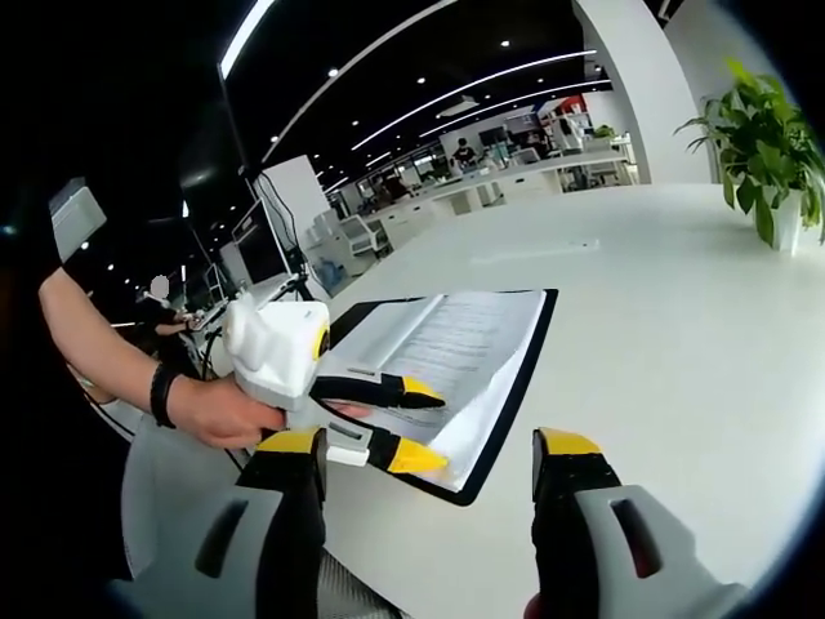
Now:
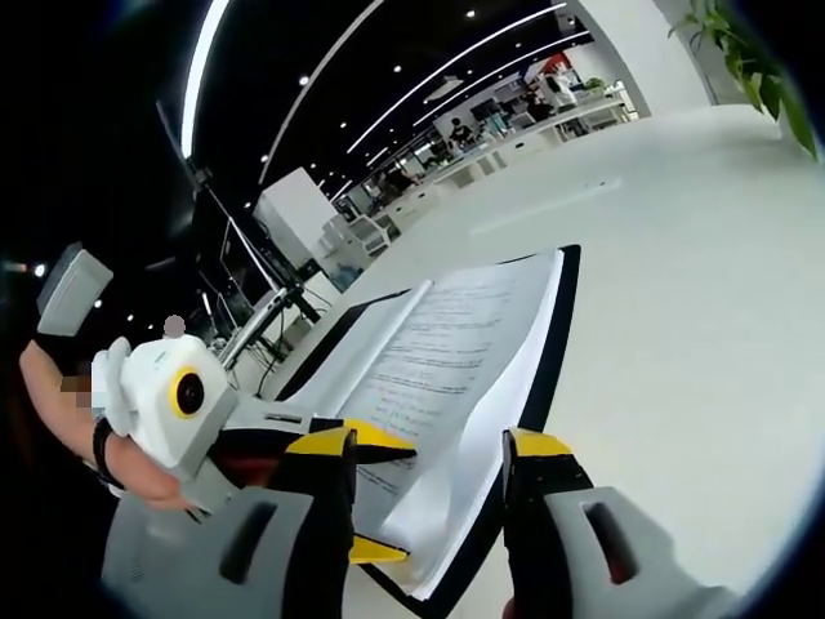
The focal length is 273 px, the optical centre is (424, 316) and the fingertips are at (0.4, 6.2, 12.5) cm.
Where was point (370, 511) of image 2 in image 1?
[415, 440]
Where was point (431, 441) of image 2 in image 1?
[454, 399]
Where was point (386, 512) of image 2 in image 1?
[431, 437]
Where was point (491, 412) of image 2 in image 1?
[495, 384]
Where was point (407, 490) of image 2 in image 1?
[444, 425]
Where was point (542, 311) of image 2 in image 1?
[528, 330]
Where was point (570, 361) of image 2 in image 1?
[542, 366]
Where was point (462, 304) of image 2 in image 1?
[471, 316]
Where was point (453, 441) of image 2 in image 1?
[471, 398]
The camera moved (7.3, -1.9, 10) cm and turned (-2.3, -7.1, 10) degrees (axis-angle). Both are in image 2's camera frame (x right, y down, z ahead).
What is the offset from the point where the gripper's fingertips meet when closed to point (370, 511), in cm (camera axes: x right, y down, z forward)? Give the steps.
In image 1: (415, 440)
Lens distortion: too large to triangulate
Depth ≈ 13.9 cm
Right of the camera ≈ -3.5 cm
Down from the camera ≈ 12.5 cm
From the fingertips = (right, down, depth) - fingertips = (-3.5, 12.5, 13.9) - (0.4, 6.2, 12.5) = (-3.9, 6.3, 1.4) cm
Would closing now pinch that exact spot? no
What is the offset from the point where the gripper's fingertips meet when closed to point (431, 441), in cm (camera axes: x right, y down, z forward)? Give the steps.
In image 1: (454, 399)
Lens distortion: small
Corrected for the turn = (454, 399) rotated by (2.3, 7.1, -10) degrees = (502, 380)
Parallax in x = 502 - 431 = 71 px
Pixels from centre = 502 - 424 = 78 px
Depth = (focal length * move right - pixels from centre * move ahead) / parallax = (273 * 7.3 - 78 * 10) / 71 = (1992.9 - 780) / 71 = 1212.9 / 71 = 17.1 cm
Right of the camera ≈ 0.5 cm
Down from the camera ≈ 8.4 cm
From the fingertips = (right, down, depth) - fingertips = (0.5, 8.4, 17.1) - (0.4, 6.2, 12.5) = (0.1, 2.2, 4.6) cm
Would closing now pinch that exact spot? no
